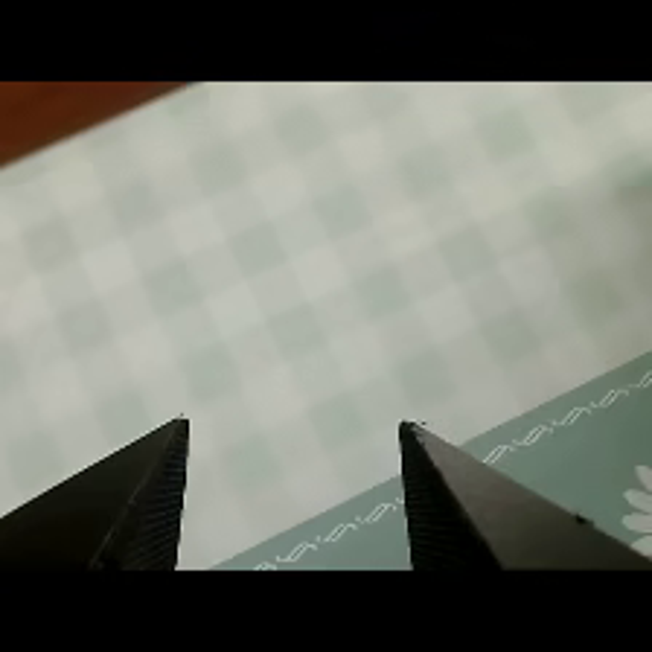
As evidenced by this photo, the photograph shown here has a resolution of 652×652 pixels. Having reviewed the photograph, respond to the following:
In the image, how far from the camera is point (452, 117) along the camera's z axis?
0.594 metres

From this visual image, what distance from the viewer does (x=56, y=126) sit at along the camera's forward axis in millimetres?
595

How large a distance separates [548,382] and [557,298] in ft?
0.229

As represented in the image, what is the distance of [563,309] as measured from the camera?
56.6 cm

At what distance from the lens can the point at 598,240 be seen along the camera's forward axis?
0.576 metres

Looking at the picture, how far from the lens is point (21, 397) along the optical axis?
1.817 ft

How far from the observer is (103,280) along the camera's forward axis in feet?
1.871

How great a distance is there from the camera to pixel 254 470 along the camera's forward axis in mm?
543

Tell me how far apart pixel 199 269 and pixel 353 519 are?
0.234 meters

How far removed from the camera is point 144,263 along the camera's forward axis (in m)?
0.572

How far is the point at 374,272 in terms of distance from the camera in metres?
0.571

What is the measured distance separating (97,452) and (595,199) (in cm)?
45.5

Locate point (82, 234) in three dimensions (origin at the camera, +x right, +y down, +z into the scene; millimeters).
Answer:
(-182, -85, 576)

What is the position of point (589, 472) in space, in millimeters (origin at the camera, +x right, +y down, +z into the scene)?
(223, 106, 546)

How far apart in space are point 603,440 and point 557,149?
24.4 centimetres

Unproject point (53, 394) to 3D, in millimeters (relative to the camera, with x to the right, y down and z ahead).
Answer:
(-198, 45, 554)

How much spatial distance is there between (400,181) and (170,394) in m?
0.257

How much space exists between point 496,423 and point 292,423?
16.0 centimetres
